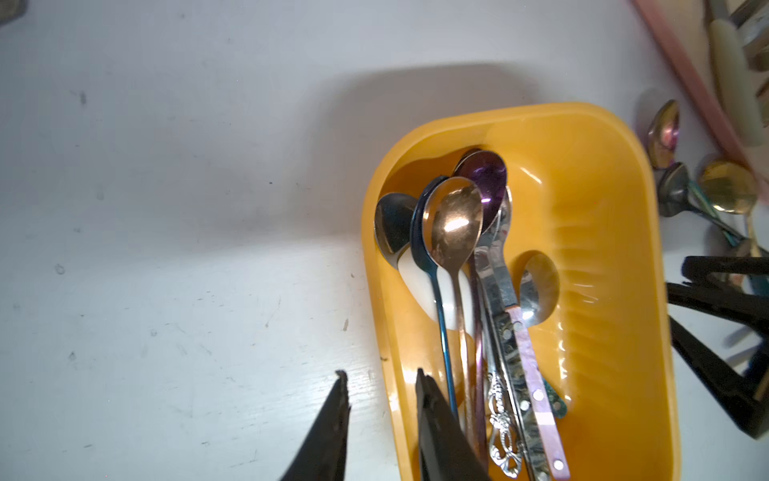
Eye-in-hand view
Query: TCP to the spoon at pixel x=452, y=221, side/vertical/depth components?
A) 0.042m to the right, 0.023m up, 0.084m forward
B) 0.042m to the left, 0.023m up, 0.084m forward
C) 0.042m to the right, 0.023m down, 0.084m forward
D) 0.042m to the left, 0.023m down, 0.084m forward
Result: A)
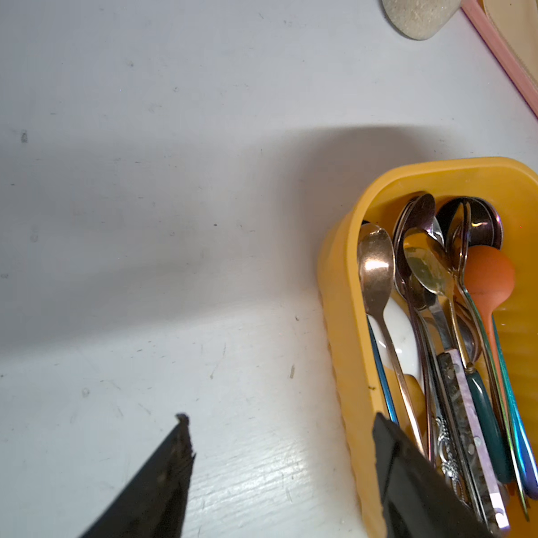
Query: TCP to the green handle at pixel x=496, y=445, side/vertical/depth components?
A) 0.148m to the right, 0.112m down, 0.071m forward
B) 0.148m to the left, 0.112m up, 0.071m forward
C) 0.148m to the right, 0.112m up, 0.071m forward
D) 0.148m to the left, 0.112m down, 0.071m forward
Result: A)
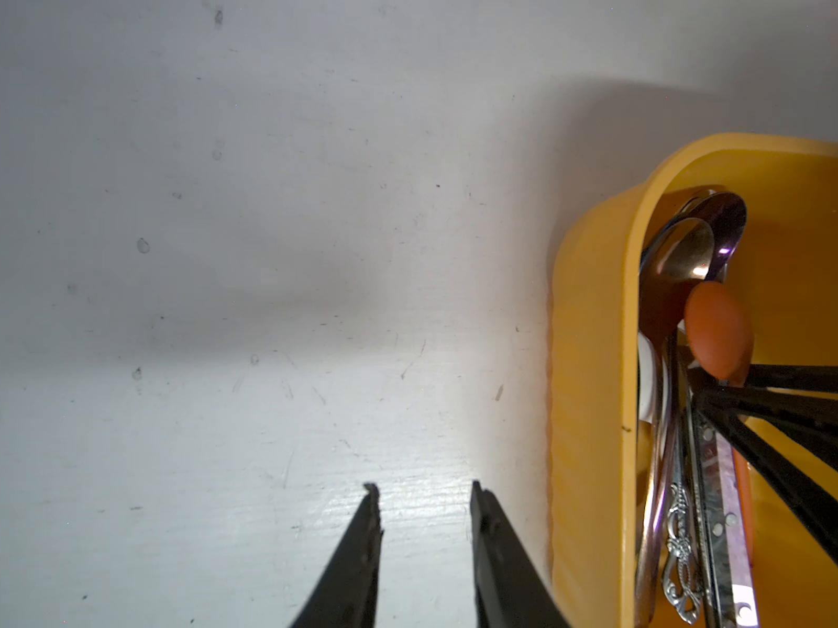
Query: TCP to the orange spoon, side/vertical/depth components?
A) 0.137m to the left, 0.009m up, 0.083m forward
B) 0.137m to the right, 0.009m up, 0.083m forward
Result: B)
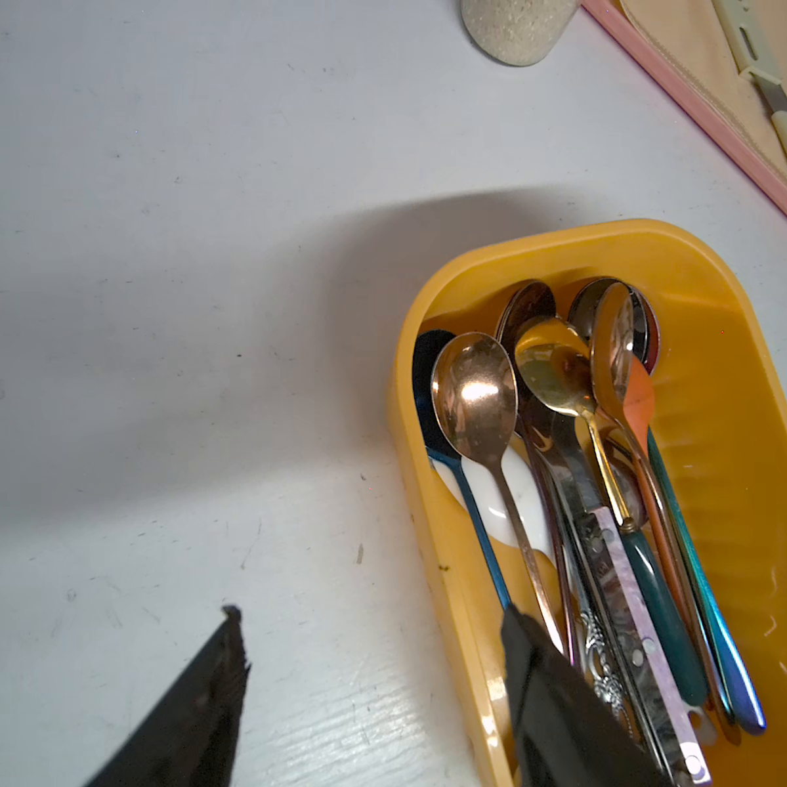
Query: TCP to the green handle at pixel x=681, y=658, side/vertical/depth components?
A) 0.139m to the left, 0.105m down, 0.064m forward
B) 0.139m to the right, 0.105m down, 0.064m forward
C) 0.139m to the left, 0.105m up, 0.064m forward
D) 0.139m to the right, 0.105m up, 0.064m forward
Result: B)
